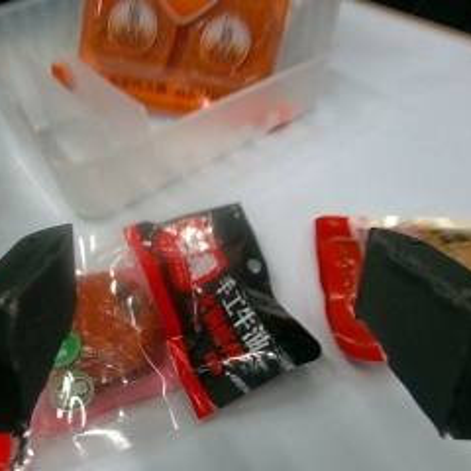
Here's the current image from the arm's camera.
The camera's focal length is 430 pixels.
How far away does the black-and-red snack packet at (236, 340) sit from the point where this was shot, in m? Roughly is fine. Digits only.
0.19
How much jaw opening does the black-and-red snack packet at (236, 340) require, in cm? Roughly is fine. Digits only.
6
